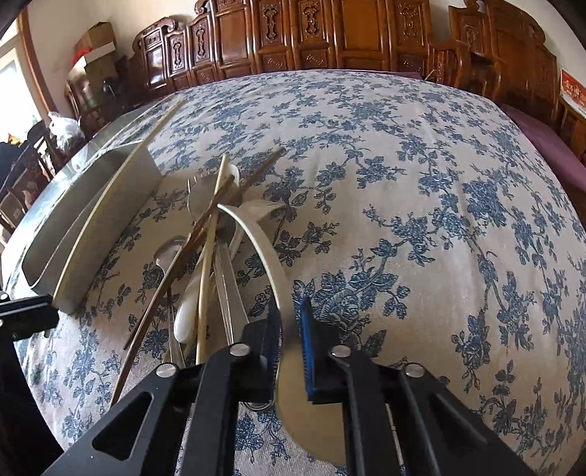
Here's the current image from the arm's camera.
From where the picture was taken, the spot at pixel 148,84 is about 51.5 inches away.
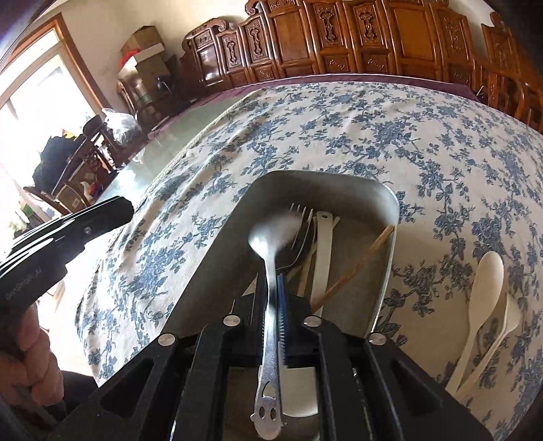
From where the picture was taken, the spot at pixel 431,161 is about 7.6 inches away.
